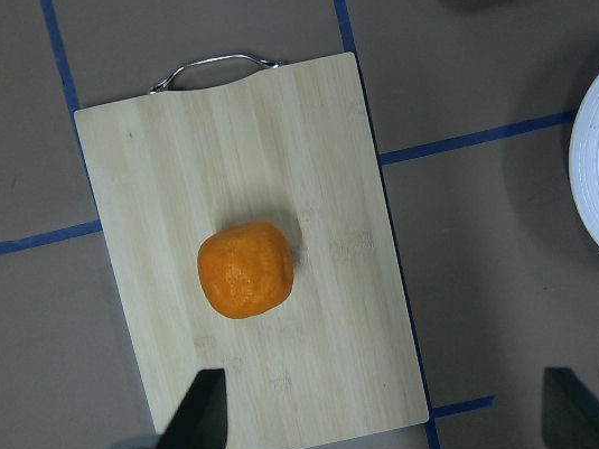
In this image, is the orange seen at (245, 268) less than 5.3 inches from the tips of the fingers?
No.
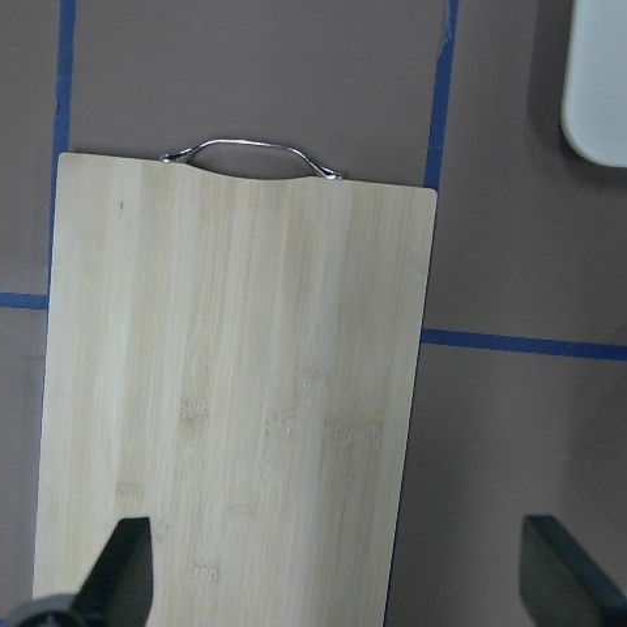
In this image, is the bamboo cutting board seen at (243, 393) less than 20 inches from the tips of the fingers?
Yes.
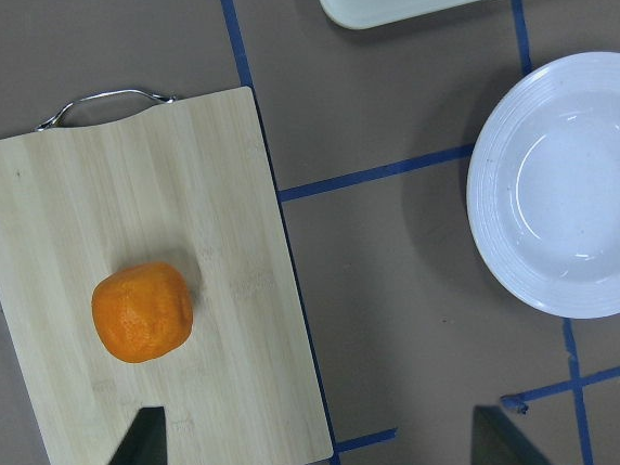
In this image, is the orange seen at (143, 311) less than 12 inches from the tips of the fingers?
Yes.
